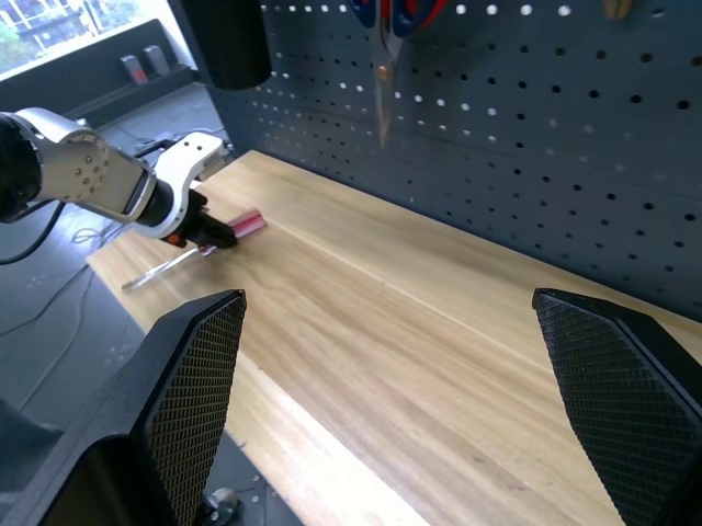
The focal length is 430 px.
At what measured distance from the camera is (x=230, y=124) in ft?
2.300

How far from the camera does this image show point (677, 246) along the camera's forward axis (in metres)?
0.303

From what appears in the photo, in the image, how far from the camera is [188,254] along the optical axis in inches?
20.56

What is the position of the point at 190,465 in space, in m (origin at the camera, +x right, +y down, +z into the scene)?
(-0.025, 0.033, 0.070)

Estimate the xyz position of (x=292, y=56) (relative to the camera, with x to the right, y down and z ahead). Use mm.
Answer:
(-57, -224, 470)

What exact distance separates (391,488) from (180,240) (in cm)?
31.0

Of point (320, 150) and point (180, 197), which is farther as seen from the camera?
point (320, 150)

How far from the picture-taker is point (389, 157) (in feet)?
1.523

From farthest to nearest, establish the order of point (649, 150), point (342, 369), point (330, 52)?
point (330, 52), point (342, 369), point (649, 150)

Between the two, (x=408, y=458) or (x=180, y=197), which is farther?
(x=180, y=197)

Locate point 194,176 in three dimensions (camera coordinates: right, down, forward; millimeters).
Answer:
(-146, -83, 421)

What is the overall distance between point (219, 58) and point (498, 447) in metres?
0.399

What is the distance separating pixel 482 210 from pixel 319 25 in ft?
0.768

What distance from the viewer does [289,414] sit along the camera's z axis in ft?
1.114

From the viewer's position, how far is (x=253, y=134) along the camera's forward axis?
0.666m

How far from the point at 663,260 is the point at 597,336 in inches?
11.90

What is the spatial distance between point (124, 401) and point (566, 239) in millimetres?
379

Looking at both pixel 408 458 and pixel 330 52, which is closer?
pixel 408 458

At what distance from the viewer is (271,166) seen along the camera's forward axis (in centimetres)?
64.8

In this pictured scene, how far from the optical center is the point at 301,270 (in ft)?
1.524

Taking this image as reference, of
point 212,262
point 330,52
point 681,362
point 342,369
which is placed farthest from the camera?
point 212,262

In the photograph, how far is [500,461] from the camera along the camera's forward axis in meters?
0.281

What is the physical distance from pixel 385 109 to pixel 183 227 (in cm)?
22.9
